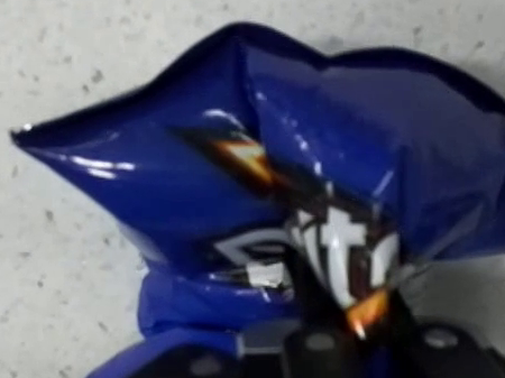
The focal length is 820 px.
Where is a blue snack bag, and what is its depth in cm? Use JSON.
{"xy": [354, 159], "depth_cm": 13.4}
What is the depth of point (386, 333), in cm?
13.5
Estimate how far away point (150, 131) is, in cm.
14.5
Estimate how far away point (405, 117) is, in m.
0.141
